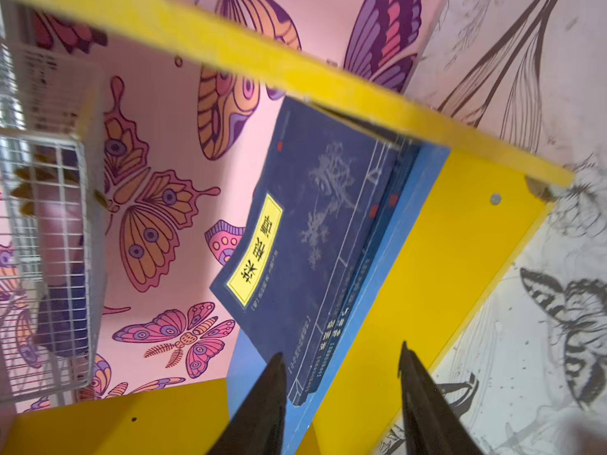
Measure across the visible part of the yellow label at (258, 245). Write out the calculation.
Actual size ≈ 9.2 cm
Endpoints: (236, 297), (277, 203)
Size in pixels = √((277 - 236)² + (297 - 203)²) = 103 px
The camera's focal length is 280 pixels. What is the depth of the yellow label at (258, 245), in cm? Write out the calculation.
Depth = focal length × actual size / size in pixels = 280 × 9.2 / 103 = 25.0 cm
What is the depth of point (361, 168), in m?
0.15
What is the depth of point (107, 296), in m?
0.45
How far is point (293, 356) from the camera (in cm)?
20.1
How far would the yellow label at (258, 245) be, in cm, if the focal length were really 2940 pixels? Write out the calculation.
Depth = focal length × actual size / size in pixels = 2940 × 9.2 / 103 = 262.6 cm
